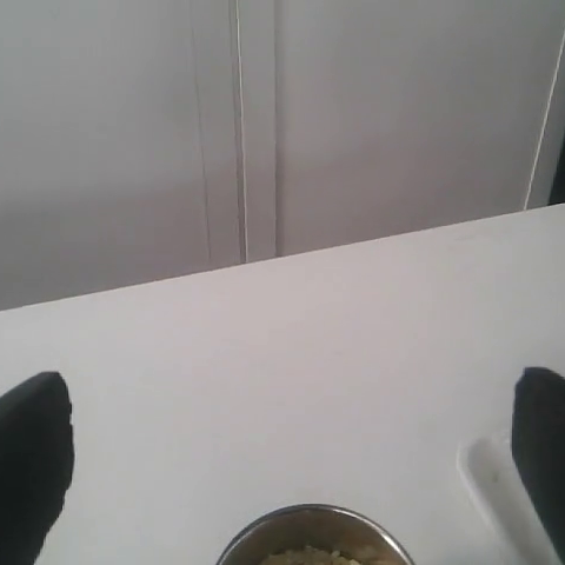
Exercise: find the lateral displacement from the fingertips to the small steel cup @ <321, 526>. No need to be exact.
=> Right by 0.01 m
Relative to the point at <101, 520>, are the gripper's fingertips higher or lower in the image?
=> Higher
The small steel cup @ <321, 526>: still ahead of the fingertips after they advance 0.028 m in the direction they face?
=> Yes
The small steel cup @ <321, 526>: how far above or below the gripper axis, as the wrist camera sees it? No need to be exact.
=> Down by 0.09 m
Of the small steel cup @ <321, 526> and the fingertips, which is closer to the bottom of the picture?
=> The small steel cup @ <321, 526>
